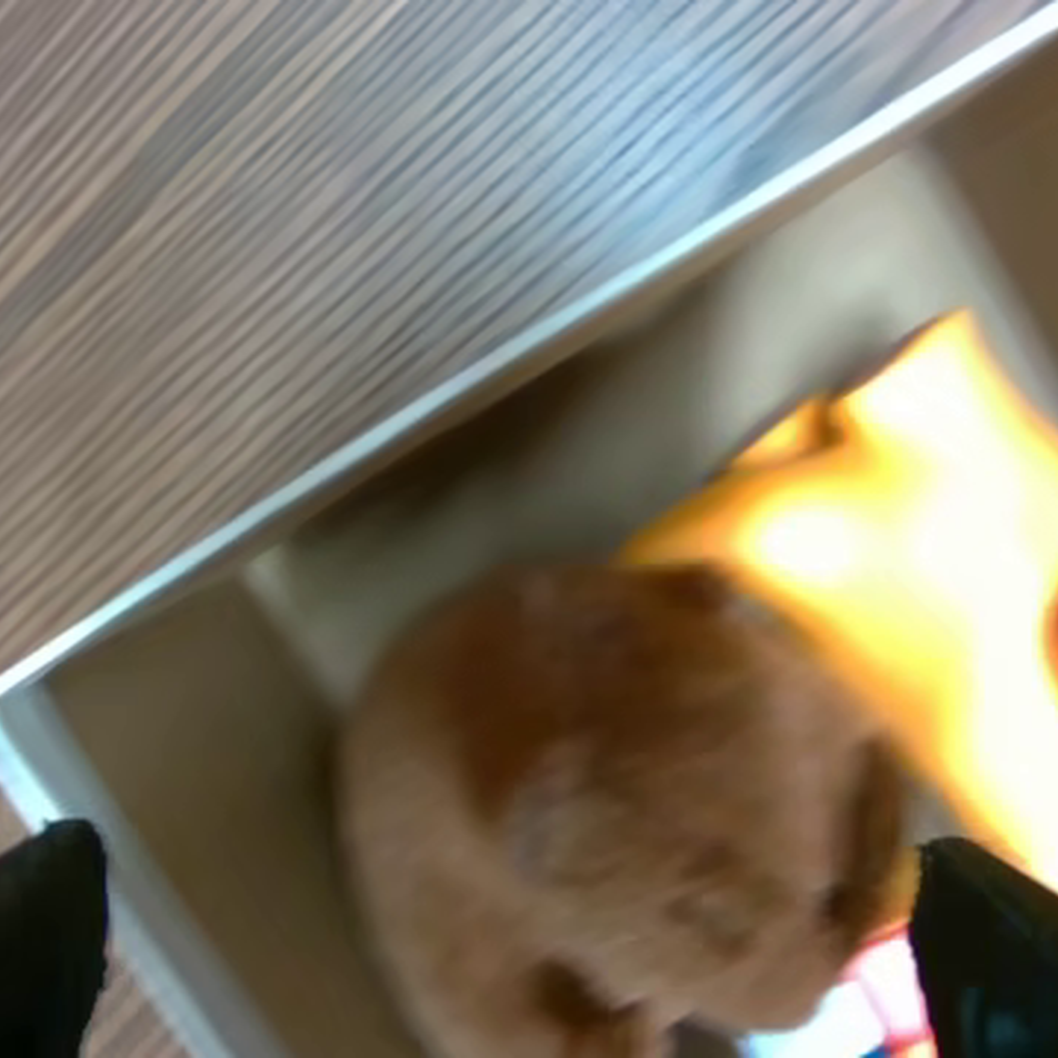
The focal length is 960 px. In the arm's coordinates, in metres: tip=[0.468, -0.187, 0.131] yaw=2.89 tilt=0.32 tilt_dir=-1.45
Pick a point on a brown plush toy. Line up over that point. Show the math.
Brown plush toy: at (621, 780)
Where the gripper would land: (549, 711)
Error right in the image ≈ 0.011 m
Error up in the image ≈ -0.007 m
Image right, in the arm's axes = (cos(yaw), sin(yaw)) = (cos(2.89), sin(2.89)) = (-0.969, 0.249)
Image up, in the arm's axes = (-sin(yaw), cos(yaw)) = (-0.249, -0.969)
Move = error right × image right + error up × image up = 0.011 × (-0.969, 0.249) + (-0.007) × (-0.249, -0.969) = (-0.009, 0.010) m
Target = tip + move = (0.468, -0.187) + (-0.009, 0.010) = (0.459, -0.177) m
Length of the move = √((-0.009)² + 0.010²) = 0.013 m
Lined up before the move (within 0.02 m)? 0.013 < 0.02, so yes
